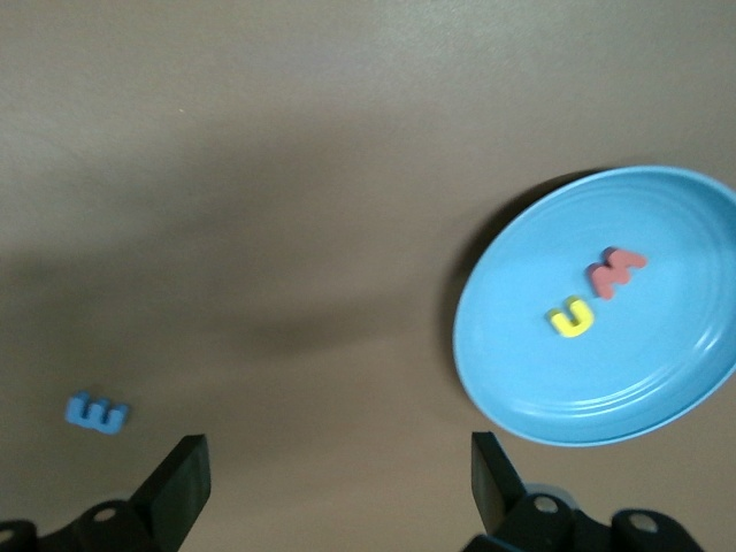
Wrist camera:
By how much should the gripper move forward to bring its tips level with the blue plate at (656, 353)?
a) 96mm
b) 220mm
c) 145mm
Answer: c
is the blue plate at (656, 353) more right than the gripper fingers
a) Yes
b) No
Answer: a
